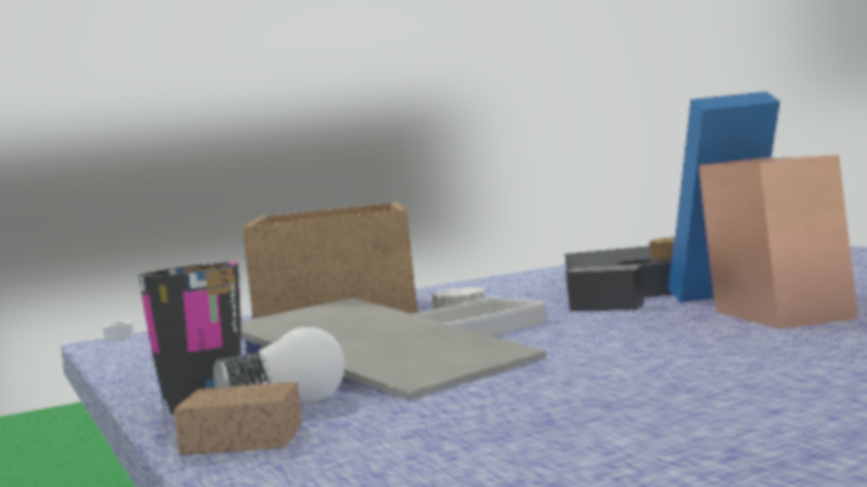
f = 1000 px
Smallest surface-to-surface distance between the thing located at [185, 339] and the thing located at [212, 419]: 0.045 m
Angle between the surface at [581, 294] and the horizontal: 90°
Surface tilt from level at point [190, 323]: 86°
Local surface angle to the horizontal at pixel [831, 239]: 90°
